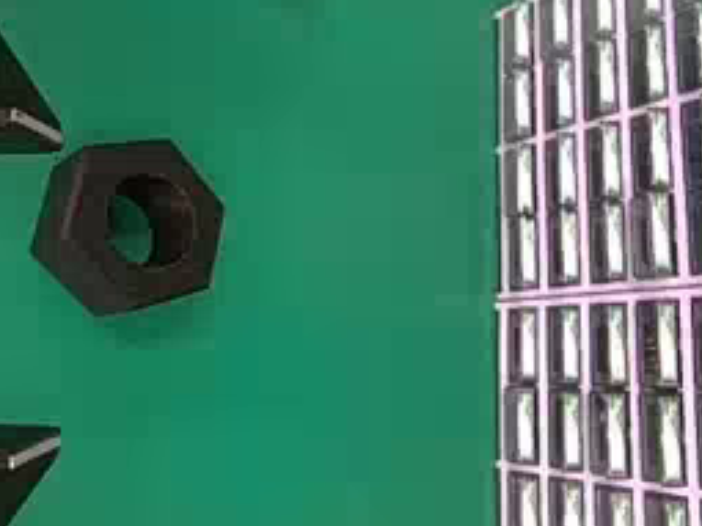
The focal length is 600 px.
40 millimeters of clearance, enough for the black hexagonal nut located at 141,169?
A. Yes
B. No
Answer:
B
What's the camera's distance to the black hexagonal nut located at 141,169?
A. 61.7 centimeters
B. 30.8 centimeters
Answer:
B
